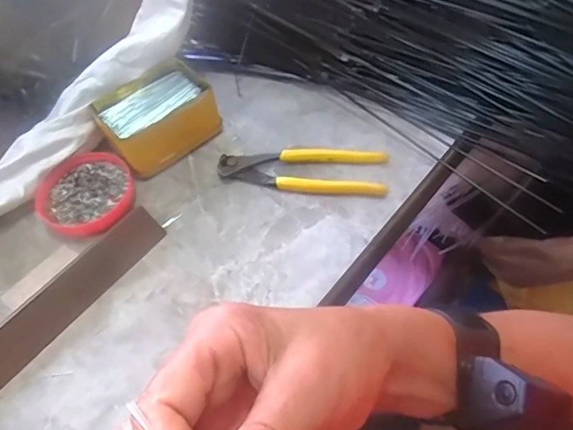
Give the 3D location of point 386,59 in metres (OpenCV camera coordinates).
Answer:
(0.111, -0.172, 0.547)

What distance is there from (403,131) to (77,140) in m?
0.336

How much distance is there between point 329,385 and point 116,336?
0.890 feet

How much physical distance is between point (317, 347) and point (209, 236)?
277mm

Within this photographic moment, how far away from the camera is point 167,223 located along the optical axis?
0.480m

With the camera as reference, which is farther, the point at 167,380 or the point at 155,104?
the point at 155,104

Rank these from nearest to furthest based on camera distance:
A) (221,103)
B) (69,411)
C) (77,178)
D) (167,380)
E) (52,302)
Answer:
(167,380)
(69,411)
(52,302)
(77,178)
(221,103)

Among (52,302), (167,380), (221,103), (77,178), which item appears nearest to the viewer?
(167,380)

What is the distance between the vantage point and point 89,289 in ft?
1.449

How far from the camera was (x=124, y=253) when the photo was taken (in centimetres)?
45.6

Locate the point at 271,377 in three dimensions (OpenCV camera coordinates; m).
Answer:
(-0.006, 0.065, 0.197)

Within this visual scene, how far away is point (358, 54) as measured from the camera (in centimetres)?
55.4

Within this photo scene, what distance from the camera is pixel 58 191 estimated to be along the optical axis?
0.498 meters

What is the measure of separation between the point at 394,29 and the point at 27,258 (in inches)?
17.65

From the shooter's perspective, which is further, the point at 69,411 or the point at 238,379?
the point at 69,411

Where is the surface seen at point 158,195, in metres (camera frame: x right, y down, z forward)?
(-0.130, -0.020, 0.501)

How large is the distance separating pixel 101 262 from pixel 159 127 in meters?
0.144

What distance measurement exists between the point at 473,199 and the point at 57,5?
712 mm

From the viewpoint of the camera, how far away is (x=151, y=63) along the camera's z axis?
0.515 meters

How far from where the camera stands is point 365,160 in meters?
0.492

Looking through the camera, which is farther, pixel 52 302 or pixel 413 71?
pixel 413 71

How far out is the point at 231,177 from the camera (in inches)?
19.63

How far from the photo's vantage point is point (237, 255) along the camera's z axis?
448 mm
